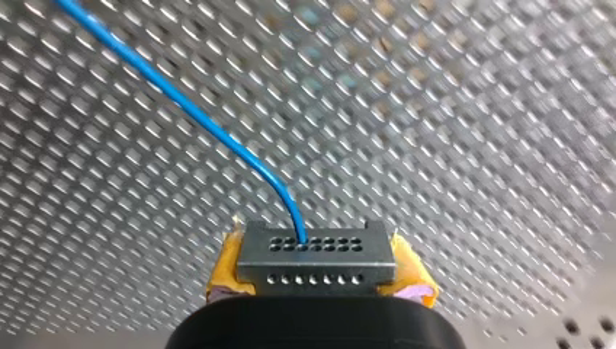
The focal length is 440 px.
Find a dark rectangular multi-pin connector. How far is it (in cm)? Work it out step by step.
Position in the image: (336, 265)
Edge pixels: (238, 258), (392, 258)
Apparent size = 392 - 238 = 154 px
Real size ≈ 4.0 cm
Depth = focal length × real size / apparent size = 440 × 4.0 / 154 = 11.4 cm
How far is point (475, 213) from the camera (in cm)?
31.1
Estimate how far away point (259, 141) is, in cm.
27.9
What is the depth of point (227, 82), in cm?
25.6
